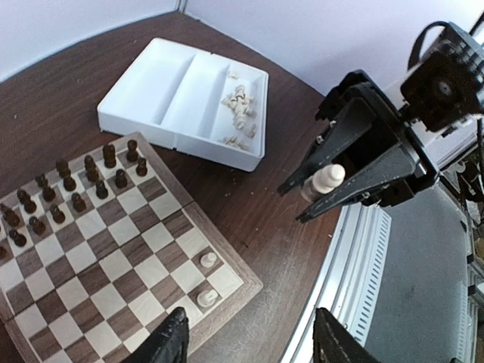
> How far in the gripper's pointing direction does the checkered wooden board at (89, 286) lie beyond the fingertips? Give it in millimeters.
96 millimeters
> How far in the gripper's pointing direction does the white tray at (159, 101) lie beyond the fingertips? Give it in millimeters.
392 millimeters
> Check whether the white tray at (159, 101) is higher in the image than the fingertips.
yes
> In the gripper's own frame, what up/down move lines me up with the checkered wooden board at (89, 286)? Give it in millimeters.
down: 103 millimeters
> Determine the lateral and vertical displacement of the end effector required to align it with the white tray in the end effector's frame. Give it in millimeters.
left: 171 millimeters, up: 55 millimeters
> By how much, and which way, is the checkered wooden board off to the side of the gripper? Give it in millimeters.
left: 175 millimeters
